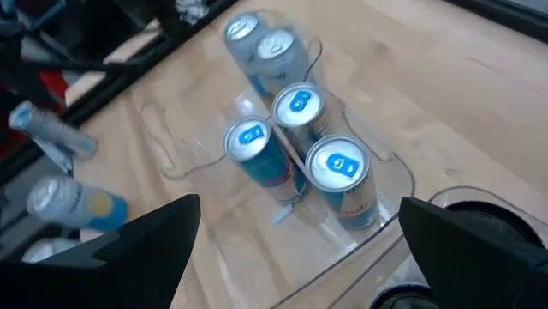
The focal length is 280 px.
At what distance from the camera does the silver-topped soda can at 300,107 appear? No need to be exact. About 262 mm.
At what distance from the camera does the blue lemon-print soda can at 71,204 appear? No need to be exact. About 386 mm.
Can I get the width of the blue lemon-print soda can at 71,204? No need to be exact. About 65 mm.
